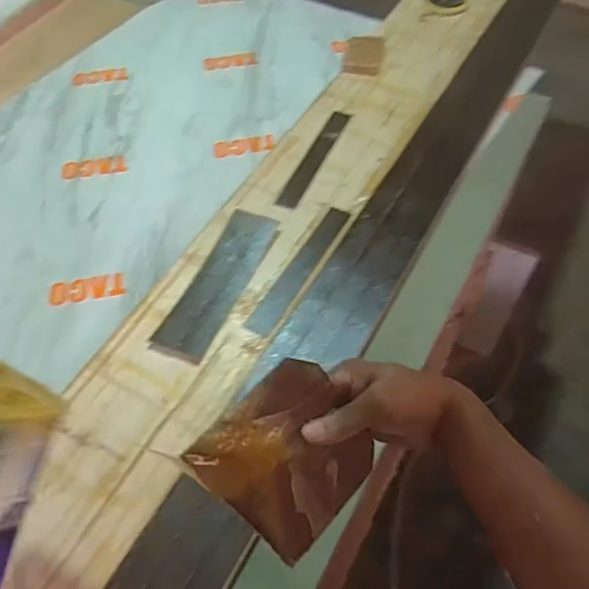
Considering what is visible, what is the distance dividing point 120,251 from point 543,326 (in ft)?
5.08

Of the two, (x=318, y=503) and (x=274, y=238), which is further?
(x=274, y=238)

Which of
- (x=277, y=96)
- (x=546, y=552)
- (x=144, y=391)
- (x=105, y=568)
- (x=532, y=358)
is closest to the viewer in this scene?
(x=546, y=552)

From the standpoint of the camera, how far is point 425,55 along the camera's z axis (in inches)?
46.08

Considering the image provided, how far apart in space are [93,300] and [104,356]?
0.11m

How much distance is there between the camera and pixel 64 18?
51.95 inches

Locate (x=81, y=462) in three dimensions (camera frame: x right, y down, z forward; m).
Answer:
(-0.258, 0.203, 0.671)

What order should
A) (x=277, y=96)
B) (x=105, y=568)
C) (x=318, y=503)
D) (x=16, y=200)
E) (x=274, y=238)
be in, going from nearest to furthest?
(x=318, y=503)
(x=105, y=568)
(x=274, y=238)
(x=16, y=200)
(x=277, y=96)

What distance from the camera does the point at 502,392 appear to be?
1639 mm

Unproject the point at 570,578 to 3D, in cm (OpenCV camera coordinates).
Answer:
(18.4, 19.0, 37.1)

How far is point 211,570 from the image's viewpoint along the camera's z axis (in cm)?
59.4

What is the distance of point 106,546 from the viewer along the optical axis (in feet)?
2.04

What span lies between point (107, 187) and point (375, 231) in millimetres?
474

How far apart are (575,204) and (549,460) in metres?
0.85

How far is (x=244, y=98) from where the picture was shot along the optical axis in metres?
1.12

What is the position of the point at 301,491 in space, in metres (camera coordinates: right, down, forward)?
(0.006, 0.164, 0.463)

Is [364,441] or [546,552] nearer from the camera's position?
[546,552]

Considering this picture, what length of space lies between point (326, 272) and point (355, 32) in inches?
27.11

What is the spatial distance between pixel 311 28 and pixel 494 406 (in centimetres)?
115.8

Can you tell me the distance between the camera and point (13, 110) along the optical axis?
1.12m

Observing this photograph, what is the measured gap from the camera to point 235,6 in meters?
1.33

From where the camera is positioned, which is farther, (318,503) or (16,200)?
(16,200)

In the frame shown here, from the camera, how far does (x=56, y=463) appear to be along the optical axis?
675 mm
